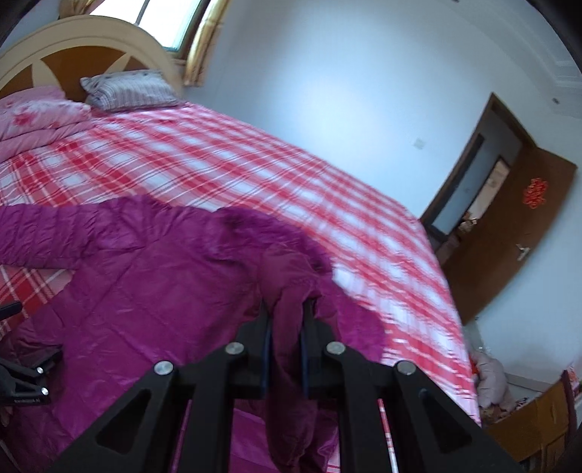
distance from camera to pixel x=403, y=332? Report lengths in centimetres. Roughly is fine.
40 cm

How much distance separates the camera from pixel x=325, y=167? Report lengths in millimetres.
1151 mm

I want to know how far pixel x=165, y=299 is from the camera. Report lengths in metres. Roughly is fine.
0.25 m

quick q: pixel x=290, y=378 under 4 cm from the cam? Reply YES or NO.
NO

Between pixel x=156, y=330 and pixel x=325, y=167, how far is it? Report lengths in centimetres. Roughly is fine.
110 cm

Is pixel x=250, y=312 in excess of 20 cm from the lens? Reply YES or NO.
YES

